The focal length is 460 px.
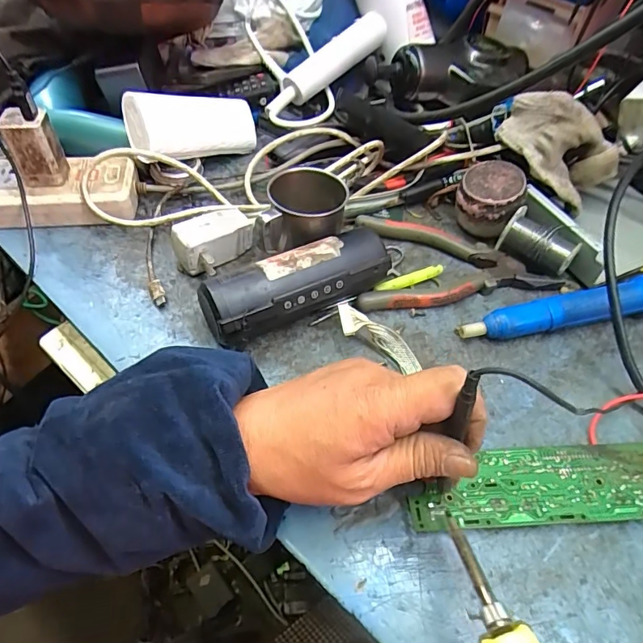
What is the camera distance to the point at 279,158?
19.85 inches

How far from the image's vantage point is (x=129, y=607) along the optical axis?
920 millimetres

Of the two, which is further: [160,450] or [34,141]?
[34,141]

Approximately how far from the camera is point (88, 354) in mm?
383

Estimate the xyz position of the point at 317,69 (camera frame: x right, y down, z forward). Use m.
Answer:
(-0.005, -0.285, 0.527)

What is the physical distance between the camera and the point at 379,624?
0.250 meters

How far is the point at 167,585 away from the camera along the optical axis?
3.080 ft

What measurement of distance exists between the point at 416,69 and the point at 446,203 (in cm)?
16.4

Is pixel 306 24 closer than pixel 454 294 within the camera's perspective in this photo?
No

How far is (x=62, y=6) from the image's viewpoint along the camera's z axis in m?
0.418

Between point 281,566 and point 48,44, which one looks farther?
point 281,566

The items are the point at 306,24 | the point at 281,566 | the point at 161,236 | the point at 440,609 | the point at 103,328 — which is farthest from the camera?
the point at 281,566

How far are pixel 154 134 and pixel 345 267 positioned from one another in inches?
9.82

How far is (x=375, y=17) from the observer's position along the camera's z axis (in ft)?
1.724

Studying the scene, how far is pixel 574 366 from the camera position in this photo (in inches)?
14.65

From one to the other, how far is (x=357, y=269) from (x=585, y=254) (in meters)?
0.212

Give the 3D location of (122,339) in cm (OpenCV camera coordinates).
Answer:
(-15.7, 1.4, 36.2)

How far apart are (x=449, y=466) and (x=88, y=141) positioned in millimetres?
471

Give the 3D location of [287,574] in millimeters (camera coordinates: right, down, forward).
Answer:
(-72, 535, 959)

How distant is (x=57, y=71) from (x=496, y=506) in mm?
590

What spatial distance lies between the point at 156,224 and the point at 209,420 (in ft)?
0.858

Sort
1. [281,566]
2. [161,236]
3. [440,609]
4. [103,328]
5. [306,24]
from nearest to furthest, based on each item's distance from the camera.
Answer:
[440,609] < [103,328] < [161,236] < [306,24] < [281,566]

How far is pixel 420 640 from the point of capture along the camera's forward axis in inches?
9.69
